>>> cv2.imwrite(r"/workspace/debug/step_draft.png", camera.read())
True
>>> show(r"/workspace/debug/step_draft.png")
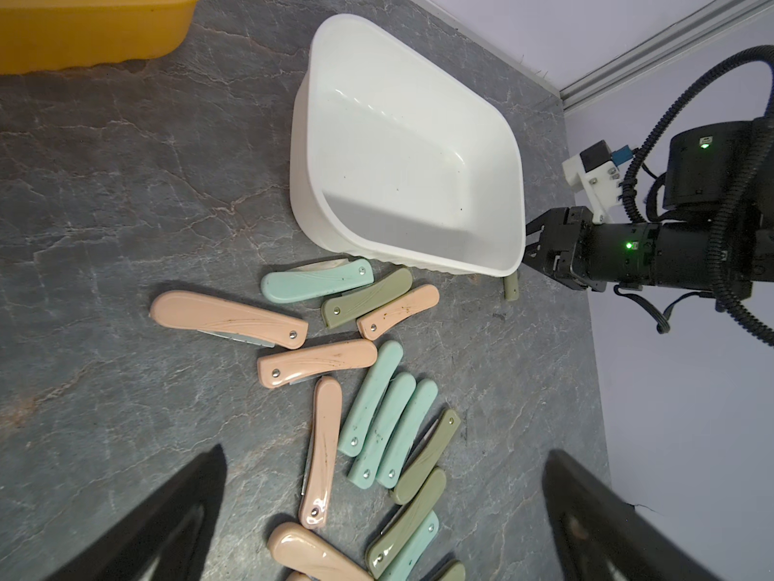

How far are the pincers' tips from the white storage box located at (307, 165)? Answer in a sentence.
The gap from the gripper tips to the white storage box located at (307, 165) is around 166 mm.
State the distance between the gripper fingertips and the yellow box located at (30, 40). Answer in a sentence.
From the fingertips, the distance to the yellow box located at (30, 40) comes to 233 mm.
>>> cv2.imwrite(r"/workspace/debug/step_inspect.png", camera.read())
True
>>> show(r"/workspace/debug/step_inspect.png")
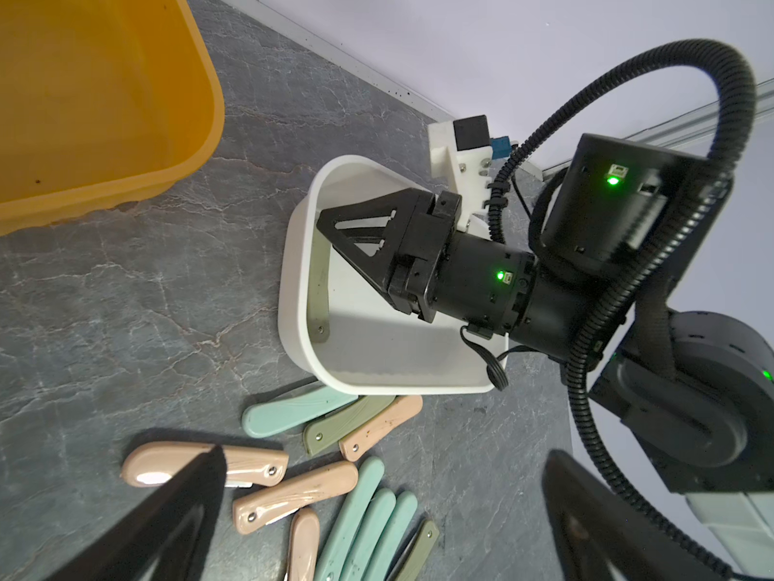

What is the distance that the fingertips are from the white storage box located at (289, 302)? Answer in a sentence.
From the fingertips, the distance to the white storage box located at (289, 302) comes to 146 mm.
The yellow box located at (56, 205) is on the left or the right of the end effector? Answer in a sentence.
The lateral correction needed for the yellow box located at (56, 205) is to the left.
